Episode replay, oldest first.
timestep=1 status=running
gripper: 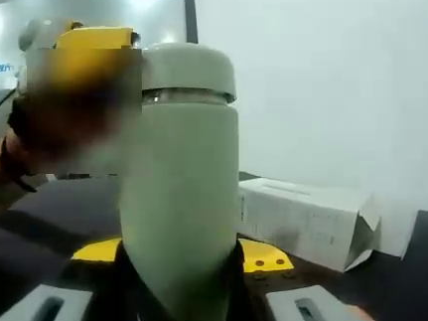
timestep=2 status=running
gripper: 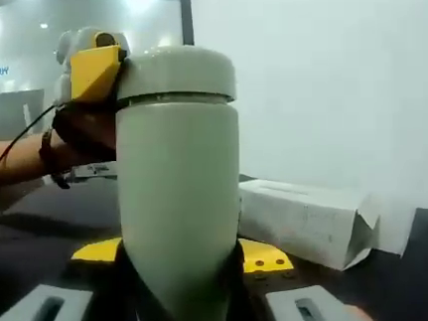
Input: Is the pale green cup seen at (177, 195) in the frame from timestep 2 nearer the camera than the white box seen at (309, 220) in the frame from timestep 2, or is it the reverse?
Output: pale green cup
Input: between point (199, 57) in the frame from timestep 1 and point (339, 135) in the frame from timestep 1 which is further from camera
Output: point (339, 135) in the frame from timestep 1
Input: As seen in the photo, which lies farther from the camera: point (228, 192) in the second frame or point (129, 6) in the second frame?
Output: point (129, 6) in the second frame
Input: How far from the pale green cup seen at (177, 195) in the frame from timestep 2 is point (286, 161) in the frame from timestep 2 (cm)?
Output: 54.1
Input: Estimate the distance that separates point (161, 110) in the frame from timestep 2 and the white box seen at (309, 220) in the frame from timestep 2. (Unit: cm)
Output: 18.9
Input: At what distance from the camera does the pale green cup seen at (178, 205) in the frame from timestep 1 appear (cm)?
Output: 7.7
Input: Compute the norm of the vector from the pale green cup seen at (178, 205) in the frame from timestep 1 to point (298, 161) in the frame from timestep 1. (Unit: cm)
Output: 52.1
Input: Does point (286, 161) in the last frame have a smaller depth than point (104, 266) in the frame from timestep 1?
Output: no
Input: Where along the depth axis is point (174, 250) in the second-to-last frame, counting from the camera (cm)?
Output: 7.9
